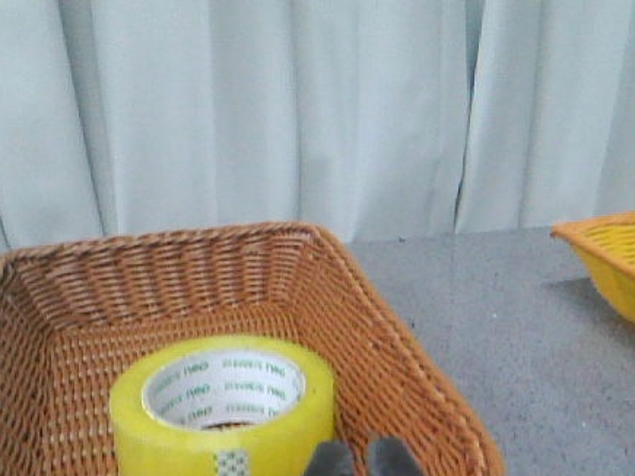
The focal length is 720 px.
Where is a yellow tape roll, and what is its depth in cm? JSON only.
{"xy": [221, 416], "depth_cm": 41.7}
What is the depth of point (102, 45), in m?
0.594
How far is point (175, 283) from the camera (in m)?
0.544
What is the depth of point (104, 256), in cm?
52.6
